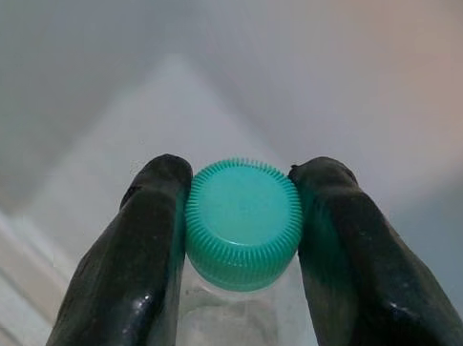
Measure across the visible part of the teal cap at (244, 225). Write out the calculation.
Physical size ≈ 3.1 cm
Edge pixels: (244, 160), (244, 292)
Size in pixels = 292 - 160 = 132 px
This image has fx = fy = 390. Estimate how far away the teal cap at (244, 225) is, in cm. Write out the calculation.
Distance = focal length × physical size / size in pixels = 390 × 3.1 / 132 = 9.2 cm
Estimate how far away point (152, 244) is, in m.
0.06
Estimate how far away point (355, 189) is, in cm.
8.1
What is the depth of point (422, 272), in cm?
6.2
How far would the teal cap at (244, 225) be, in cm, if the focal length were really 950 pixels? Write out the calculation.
Distance = focal length × physical size / size in pixels = 950 × 3.1 / 132 = 22.3 cm
